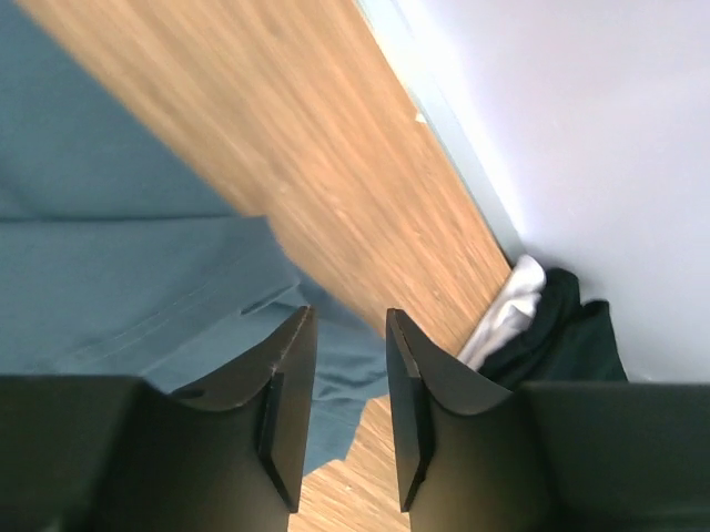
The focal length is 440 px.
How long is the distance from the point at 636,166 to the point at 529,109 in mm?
69

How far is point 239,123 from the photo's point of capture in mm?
218

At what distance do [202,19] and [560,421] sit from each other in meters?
0.23

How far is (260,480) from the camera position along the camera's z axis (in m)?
0.07

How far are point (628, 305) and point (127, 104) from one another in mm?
375

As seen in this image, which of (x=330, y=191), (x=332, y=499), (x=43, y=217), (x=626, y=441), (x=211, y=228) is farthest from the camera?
(x=332, y=499)

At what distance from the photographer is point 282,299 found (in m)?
0.27

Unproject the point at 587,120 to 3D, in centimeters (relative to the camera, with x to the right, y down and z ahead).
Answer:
(12.9, -8.2, 24.2)

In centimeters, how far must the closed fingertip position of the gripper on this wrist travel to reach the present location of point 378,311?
14.2

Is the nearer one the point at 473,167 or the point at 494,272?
the point at 473,167

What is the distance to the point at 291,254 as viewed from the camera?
9.71 inches

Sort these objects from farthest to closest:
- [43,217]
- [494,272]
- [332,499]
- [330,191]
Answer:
[494,272] → [332,499] → [330,191] → [43,217]

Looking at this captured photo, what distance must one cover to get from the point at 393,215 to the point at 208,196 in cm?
11.9

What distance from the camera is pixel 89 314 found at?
19.5cm

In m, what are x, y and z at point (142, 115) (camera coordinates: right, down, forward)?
(-0.096, -0.068, 0.194)

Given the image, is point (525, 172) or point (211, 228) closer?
point (211, 228)

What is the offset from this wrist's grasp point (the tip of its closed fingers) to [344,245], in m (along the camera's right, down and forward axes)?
(-0.005, -0.030, 0.116)

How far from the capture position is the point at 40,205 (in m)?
0.18

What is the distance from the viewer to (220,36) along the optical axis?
0.21m

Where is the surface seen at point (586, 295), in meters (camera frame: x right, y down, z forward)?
(0.201, 0.026, 0.378)

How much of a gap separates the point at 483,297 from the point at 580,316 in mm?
79

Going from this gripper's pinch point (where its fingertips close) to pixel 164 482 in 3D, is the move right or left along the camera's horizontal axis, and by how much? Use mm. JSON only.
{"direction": "left", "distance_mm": 17}

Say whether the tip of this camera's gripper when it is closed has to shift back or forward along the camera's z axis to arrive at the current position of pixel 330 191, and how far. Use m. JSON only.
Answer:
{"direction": "forward", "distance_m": 0.104}

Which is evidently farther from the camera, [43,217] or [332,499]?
[332,499]

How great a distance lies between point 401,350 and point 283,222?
15.2cm

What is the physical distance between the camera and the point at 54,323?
18.8cm

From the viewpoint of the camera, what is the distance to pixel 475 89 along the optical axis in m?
0.28
